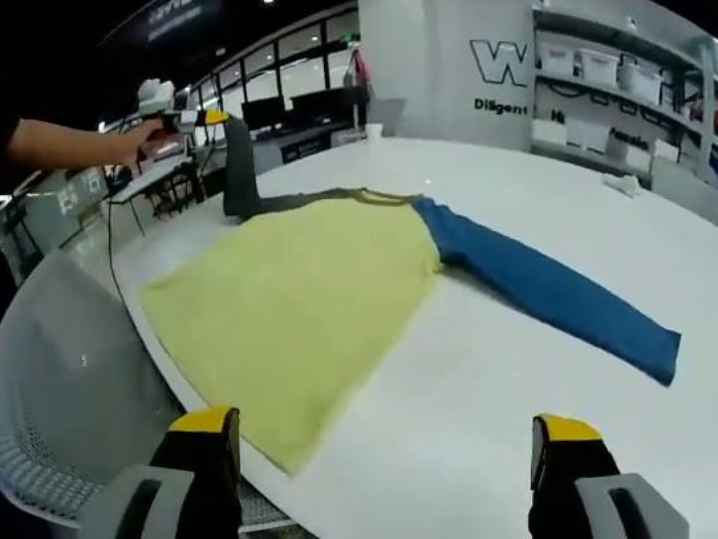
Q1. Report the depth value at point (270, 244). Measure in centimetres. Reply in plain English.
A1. In this image, the depth of point (270, 244) is roughly 39.5 centimetres.

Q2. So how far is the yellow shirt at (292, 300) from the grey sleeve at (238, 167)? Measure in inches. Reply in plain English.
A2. A string stretched from the yellow shirt at (292, 300) to the grey sleeve at (238, 167) would measure 13.8 inches.

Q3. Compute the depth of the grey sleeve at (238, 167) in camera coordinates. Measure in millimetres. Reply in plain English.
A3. The grey sleeve at (238, 167) lies at roughly 487 millimetres from the camera.

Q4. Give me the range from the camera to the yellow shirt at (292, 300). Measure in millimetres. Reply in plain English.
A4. The yellow shirt at (292, 300) is at a depth of 285 millimetres.

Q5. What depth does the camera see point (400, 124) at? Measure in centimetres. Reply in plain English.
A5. Seen from the camera, point (400, 124) lies at a depth of 212.0 centimetres.

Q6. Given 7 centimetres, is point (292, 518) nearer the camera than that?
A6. no

